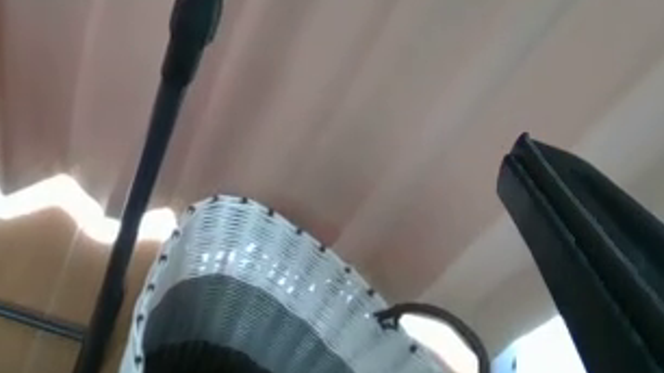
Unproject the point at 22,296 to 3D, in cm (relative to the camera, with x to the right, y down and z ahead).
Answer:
(-49.0, 17.6, 105.2)

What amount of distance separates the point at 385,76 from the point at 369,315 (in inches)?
11.84

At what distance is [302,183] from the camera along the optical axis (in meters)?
1.080

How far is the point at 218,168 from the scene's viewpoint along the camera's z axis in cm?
106.8

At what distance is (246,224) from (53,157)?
1.326 feet

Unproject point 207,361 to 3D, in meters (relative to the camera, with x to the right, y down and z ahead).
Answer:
(-0.177, 0.250, 0.985)

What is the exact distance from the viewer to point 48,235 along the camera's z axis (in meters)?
1.121

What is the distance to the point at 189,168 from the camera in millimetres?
1073

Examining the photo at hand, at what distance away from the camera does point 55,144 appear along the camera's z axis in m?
1.052

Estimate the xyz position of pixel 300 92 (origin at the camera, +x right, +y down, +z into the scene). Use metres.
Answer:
(-0.043, -0.124, 0.934)

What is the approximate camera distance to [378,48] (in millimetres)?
872

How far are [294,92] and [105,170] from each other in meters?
0.373

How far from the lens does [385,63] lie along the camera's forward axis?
2.915ft

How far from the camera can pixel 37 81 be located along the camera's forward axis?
3.079 ft

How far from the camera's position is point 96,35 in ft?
2.843
